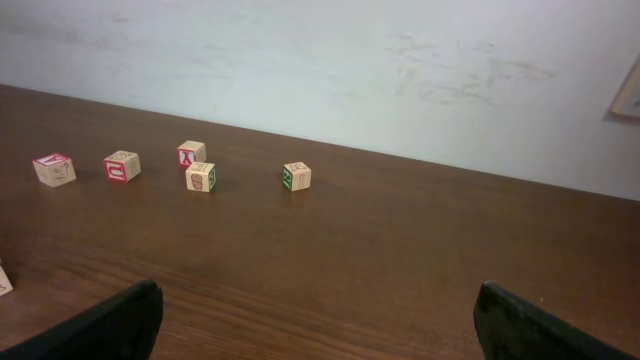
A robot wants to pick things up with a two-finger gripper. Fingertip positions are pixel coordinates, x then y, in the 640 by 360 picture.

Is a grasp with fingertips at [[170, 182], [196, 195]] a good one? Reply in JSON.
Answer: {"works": false, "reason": "slips"}

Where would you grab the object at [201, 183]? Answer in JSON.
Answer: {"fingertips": [[178, 176], [228, 189]]}

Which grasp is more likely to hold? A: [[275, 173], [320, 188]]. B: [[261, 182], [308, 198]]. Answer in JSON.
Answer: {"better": "A", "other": "misses"}

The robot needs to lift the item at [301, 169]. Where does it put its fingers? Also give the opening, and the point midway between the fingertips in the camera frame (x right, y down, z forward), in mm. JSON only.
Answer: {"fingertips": [[277, 189], [317, 177]], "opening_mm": 74, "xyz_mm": [-28, 6, 483]}

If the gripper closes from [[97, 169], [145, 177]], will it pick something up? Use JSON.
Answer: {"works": true}

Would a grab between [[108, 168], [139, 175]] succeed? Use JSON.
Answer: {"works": true}

